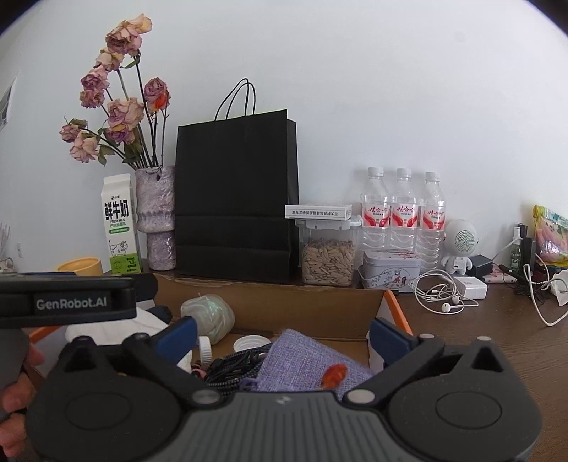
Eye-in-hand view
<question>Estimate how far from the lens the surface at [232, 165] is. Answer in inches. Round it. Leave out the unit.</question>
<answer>19</answer>
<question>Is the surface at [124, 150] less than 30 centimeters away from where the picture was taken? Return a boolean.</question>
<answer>false</answer>
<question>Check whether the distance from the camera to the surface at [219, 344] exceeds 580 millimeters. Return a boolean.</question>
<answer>false</answer>
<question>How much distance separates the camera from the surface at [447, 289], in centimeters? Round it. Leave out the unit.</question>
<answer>42</answer>
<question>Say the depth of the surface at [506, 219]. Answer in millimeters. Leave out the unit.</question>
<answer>481</answer>
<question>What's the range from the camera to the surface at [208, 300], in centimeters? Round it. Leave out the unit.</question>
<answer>28</answer>
